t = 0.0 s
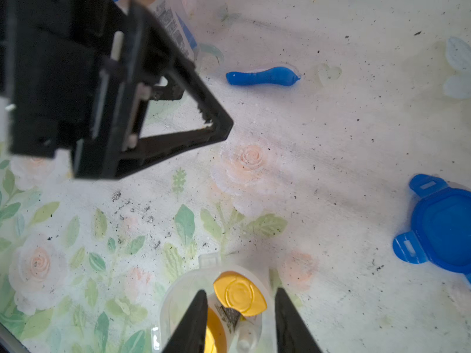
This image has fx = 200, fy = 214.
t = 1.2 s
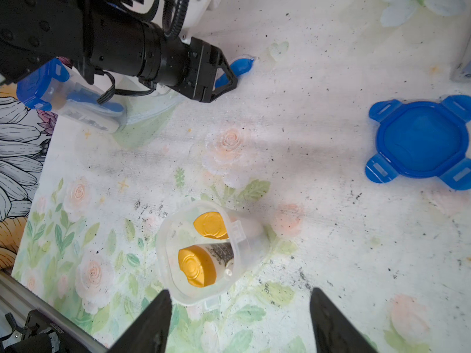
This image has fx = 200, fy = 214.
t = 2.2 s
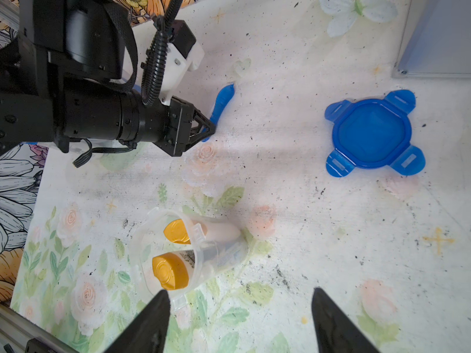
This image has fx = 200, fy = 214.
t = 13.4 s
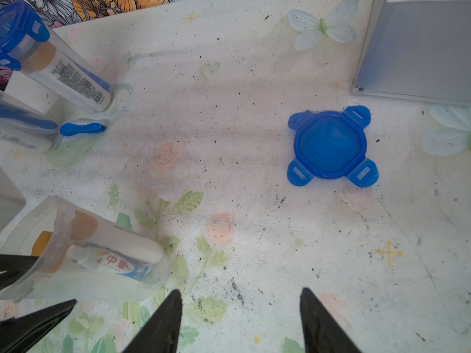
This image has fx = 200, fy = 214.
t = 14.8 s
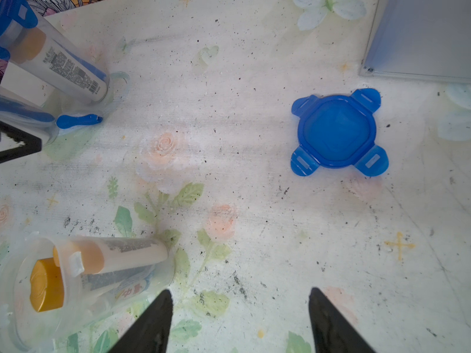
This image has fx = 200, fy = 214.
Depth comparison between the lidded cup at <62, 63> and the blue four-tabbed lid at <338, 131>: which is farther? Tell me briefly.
Looks like the lidded cup.
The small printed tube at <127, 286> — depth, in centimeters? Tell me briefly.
Estimated at 21.0 cm.
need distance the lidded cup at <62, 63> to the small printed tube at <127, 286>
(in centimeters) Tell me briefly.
Estimated: 32.9 cm.
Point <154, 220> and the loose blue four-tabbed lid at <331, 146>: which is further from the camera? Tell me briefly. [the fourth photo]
Point <154, 220>.
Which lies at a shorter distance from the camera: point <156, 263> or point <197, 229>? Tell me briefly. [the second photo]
Point <197, 229>, I think.
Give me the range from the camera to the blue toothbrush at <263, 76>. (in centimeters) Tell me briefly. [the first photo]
The depth is 29.3 cm.
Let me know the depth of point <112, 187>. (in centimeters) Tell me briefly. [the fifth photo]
The camera is 33.4 cm from point <112, 187>.
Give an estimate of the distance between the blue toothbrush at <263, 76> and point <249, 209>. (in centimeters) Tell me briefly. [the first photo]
Approximately 18.1 cm.
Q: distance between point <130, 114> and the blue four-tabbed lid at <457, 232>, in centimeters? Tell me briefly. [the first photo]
Just about 32.7 cm.
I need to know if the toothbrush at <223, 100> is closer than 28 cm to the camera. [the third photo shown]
no
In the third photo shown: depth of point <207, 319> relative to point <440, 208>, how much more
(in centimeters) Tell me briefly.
About 8.0 cm further away.
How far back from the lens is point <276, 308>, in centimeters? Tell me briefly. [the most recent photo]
22.0 cm from the camera.
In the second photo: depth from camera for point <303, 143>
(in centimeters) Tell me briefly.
28.8 cm or so.
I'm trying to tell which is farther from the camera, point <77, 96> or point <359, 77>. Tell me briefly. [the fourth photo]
Point <77, 96> is deeper.
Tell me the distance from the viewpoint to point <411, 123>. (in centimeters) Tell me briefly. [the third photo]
I'd estimate 24.3 cm.
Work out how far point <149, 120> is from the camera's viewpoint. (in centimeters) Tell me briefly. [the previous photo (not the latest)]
I'd estimate 36.2 cm.
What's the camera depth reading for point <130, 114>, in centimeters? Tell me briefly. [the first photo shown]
8.3 cm or so.
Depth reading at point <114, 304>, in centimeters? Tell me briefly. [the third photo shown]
The depth is 37.2 cm.
